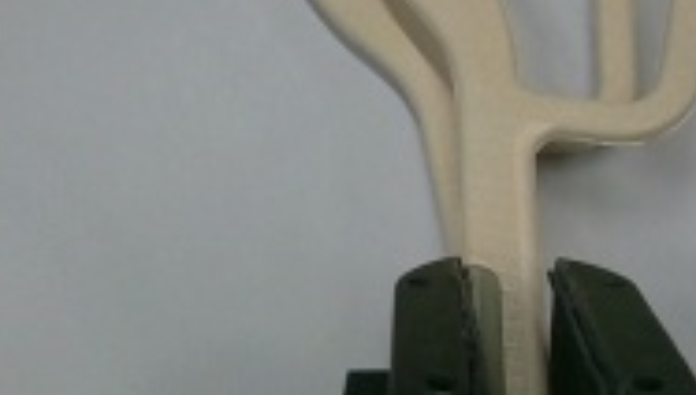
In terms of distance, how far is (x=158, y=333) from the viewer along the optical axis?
114 millimetres

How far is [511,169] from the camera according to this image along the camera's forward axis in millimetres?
103

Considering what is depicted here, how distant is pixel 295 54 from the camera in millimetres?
144

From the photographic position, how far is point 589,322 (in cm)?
8.1

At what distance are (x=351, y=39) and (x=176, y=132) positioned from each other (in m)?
0.03

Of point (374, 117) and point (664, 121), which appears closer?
point (664, 121)

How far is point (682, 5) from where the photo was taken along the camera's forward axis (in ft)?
0.39

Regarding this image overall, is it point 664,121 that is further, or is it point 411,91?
point 411,91

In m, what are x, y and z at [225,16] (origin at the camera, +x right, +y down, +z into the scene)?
(-0.022, -0.033, 0.155)

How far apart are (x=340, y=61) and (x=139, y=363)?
6.0 centimetres

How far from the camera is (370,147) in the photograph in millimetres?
126

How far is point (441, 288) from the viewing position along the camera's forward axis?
3.65 inches

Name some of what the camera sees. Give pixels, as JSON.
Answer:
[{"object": "cream hanger", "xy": [496, 393]}]

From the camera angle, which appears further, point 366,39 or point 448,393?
point 366,39

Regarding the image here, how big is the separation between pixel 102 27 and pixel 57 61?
0.034ft

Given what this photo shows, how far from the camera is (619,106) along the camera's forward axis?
0.11 metres

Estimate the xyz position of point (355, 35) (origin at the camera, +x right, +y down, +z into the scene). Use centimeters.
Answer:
(0.2, -2.6, 13.6)
